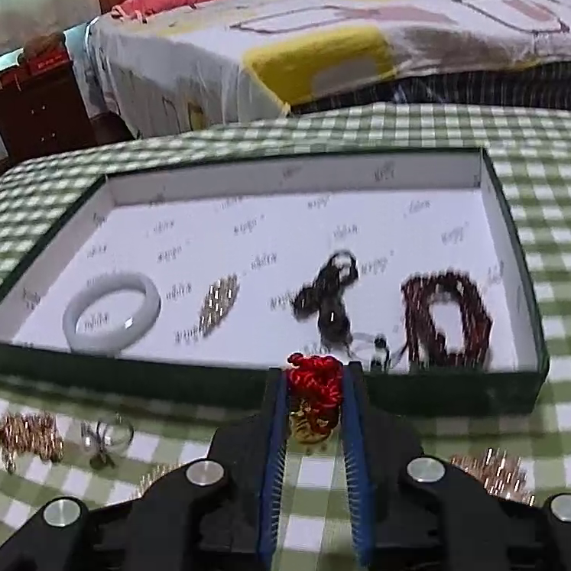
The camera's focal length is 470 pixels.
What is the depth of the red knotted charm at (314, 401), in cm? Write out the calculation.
Real span ≈ 2.4 cm
Endpoints: (314, 356), (314, 444)
Apparent span = 444 − 356 = 88 px
Depth = focal length × real span ÷ apparent span = 470 × 2.4 ÷ 88 = 12.8 cm
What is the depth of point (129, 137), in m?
2.15
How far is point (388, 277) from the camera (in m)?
0.28
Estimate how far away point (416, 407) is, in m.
0.20
